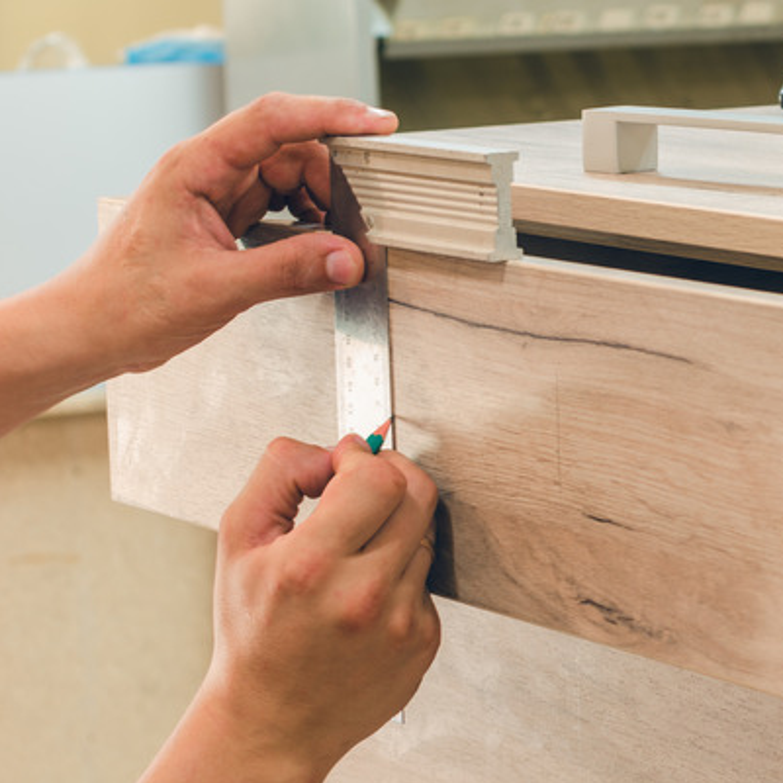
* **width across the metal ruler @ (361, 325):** 2 cm.
